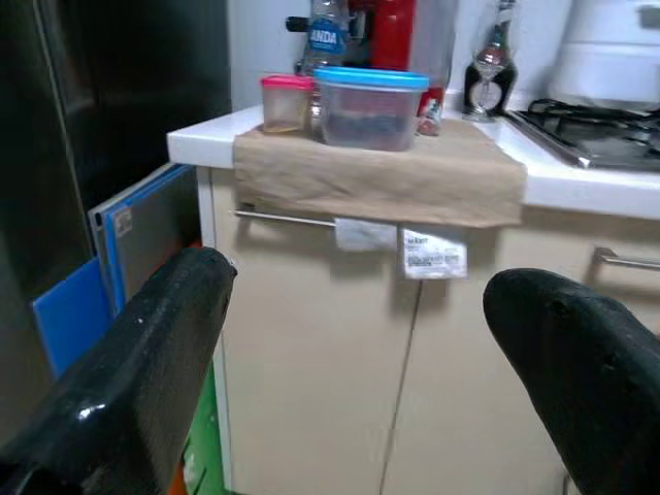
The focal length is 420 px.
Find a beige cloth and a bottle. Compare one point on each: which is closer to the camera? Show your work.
Beige cloth: at (376, 170), depth ≈ 48.5 cm
Bottle: at (325, 37), depth ≈ 64.9 cm
Compare the depths: 48.5 < 64.9
Answer: beige cloth
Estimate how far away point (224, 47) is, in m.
0.894
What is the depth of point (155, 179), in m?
0.584
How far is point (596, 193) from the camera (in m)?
0.456
